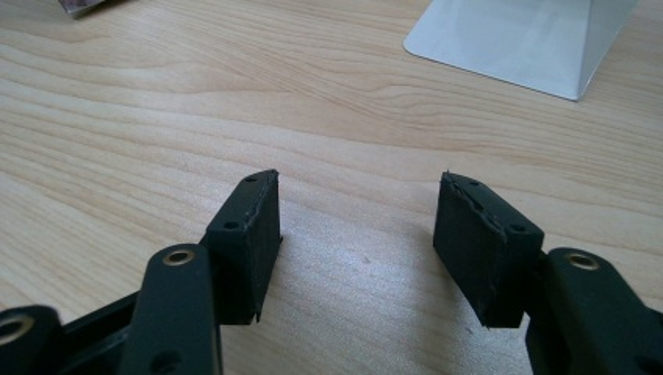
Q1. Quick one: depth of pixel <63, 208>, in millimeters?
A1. Its depth is about 113 millimeters.

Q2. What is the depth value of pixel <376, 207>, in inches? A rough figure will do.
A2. Estimated at 5 inches.

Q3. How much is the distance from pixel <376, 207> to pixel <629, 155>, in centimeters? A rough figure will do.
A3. Best guess: 10 centimeters.

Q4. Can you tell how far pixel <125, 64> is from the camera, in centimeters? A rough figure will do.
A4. Around 16 centimeters.

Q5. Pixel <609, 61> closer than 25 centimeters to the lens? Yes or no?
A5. yes

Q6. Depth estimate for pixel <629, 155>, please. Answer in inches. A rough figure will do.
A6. Pixel <629, 155> sits about 5 inches away.

